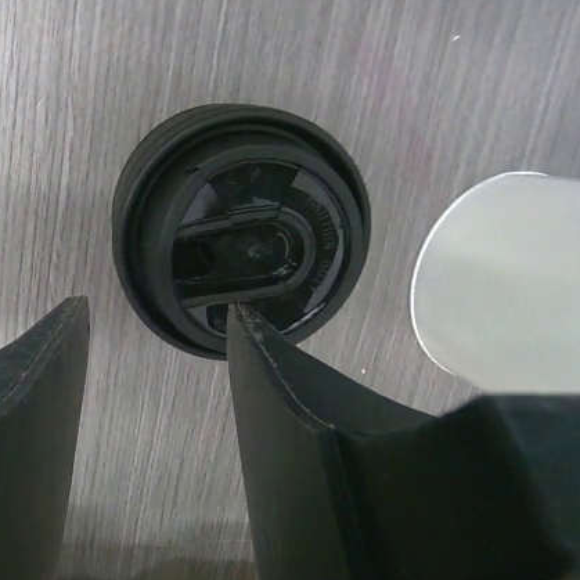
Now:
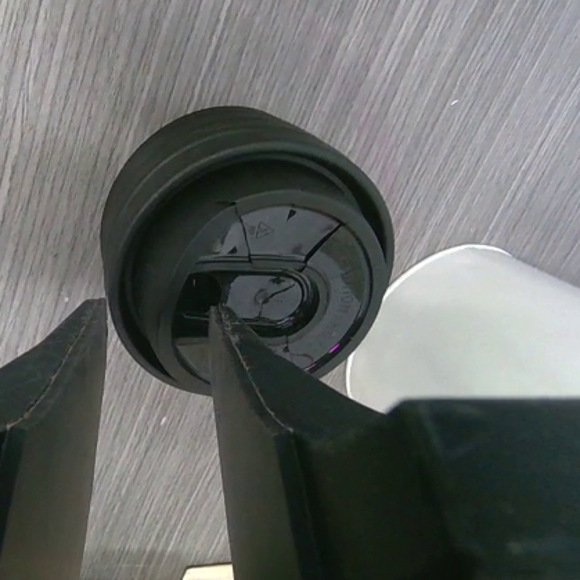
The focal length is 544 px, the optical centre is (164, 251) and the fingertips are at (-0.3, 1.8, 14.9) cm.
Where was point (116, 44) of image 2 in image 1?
[140, 33]
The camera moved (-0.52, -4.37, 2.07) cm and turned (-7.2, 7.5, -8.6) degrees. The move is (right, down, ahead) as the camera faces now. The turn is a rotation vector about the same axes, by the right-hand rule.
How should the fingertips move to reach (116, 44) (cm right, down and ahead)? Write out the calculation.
Match in image 1: (140, 33)
Lens distortion: small
Corrected for the turn = (140, 33) rotated by (7.2, -7.5, 8.6) degrees = (105, -61)
Disparity in y = -61 - 44 = -105 px
Pixels from centre = -61 - 251 = -312 px
Depth = (focal length * move down - pixels from centre * move ahead) / disparity = (544 * (-4.37) - (-312) * 2.07) / (-105) = (-2377.28 - (-645.84)) / (-105) = -1731.44 / (-105) = 16.5 cm
Right of the camera = (x - centre x) * depth / focal length = (116 - 164) * 16.5 / 544 = -1.5 cm
Down from the camera = (y - centre y) * depth / focal length = (44 - 251) * 16.5 / 544 = -6.3 cm
Offset = (right, down, depth) - fingertips = (-1.5, -6.3, 16.5) - (-0.3, 1.8, 14.9) = (-1.2, -8.1, 1.6) cm
Between the fingers? no
